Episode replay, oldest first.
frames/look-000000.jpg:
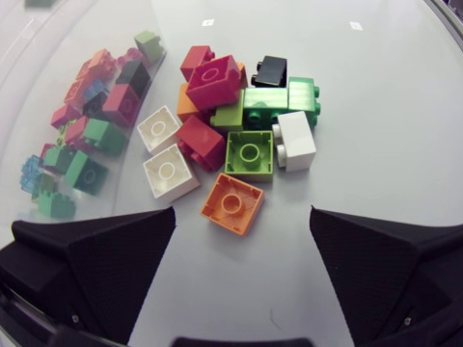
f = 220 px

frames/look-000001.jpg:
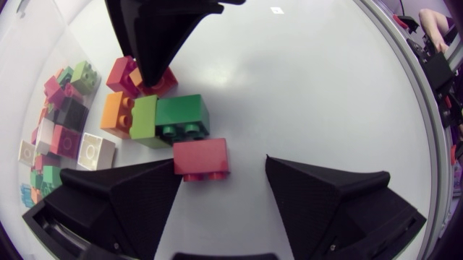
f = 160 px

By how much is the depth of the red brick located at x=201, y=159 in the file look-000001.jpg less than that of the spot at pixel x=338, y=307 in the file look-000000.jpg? 0.032 m
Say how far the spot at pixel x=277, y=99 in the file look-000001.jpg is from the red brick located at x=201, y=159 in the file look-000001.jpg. 0.082 m
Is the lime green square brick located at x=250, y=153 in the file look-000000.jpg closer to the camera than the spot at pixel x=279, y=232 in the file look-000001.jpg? no
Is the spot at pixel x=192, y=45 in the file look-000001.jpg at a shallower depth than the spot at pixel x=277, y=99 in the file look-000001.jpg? no
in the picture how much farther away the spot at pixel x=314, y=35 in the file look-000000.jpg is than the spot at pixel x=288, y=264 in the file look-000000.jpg 0.061 m
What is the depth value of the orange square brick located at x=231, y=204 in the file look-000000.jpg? 0.143 m
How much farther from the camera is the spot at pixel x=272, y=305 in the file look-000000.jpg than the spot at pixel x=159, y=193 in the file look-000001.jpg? 0.065 m
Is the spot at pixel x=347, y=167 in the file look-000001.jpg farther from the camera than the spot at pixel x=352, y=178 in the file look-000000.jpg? no
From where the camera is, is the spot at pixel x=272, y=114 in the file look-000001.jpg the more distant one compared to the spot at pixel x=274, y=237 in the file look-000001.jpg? yes
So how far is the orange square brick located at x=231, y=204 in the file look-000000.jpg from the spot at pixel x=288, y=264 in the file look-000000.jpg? 0.059 m
